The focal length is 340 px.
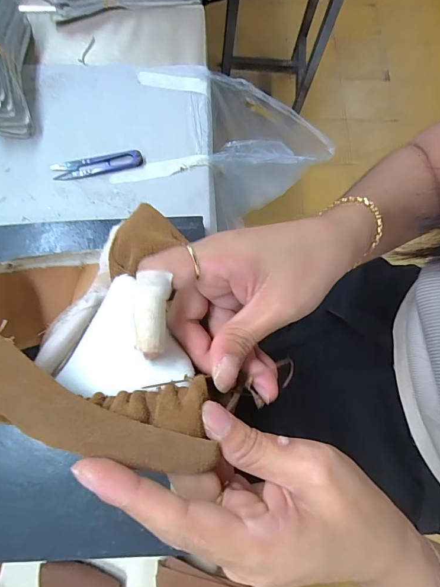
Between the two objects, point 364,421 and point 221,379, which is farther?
point 364,421

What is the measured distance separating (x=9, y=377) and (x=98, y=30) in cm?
48.3

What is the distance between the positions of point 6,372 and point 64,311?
0.16m

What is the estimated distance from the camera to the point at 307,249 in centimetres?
18.3

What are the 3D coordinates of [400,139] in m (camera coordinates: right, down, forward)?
(0.681, -0.581, 1.386)

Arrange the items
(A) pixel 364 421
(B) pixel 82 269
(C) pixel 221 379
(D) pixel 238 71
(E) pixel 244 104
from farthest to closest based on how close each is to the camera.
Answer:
(D) pixel 238 71, (E) pixel 244 104, (A) pixel 364 421, (B) pixel 82 269, (C) pixel 221 379

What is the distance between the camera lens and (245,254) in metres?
0.17

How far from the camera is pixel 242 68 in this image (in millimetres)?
1232

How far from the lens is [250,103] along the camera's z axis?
0.50 m

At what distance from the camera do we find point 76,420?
136mm

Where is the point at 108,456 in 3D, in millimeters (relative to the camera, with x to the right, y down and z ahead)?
(-44, 64, 130)

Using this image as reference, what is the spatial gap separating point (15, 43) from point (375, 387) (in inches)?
22.18

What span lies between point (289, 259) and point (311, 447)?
0.09 m

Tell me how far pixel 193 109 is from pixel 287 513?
1.394ft

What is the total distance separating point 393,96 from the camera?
1.40m

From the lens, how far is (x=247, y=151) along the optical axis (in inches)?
17.42

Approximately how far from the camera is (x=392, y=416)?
35.5 cm

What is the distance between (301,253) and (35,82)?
436 millimetres

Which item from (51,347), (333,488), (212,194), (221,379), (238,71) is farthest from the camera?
(238,71)

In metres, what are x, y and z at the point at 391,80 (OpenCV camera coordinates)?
(0.661, -0.823, 1.421)

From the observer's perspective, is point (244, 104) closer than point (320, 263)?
No

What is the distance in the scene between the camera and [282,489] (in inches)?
5.81

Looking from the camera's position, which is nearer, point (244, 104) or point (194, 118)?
point (194, 118)
